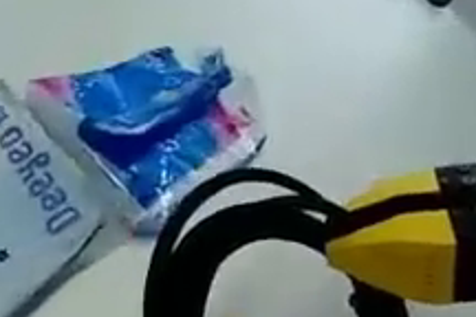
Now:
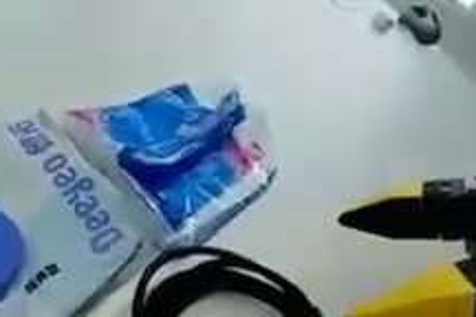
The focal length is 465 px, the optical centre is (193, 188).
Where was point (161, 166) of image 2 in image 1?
[130, 136]
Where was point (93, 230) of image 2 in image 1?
[49, 209]
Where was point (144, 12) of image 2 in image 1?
out of view
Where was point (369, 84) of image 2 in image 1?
[375, 47]
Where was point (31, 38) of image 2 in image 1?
[4, 5]
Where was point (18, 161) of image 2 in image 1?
out of view
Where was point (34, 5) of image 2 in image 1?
out of view
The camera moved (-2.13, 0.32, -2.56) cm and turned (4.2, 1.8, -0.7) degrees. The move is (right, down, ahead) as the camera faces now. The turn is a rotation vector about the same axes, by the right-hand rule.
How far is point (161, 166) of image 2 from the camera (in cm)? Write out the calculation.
In image 1: (130, 136)
Lens distortion: small
Without the rotation = (130, 136) rotated by (-4.2, -1.8, 0.7) degrees = (116, 169)
Disparity in x = 116 - 161 = -45 px
Pixels from centre = 116 - 193 = -77 px
Depth = (focal length * move right - pixels from centre * move ahead) / disparity = (465 * (-2.13) - (-77) * (-2.56)) / (-45) = (-990.45 - 197.12) / (-45) = -1187.57 / (-45) = 26.4 cm
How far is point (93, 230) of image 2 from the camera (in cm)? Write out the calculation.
In image 1: (49, 209)
Lens distortion: too large to triangulate
Depth: about 21.8 cm
